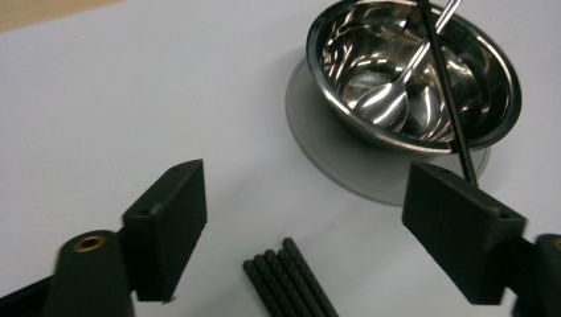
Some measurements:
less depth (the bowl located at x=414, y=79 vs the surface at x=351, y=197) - the surface at x=351, y=197
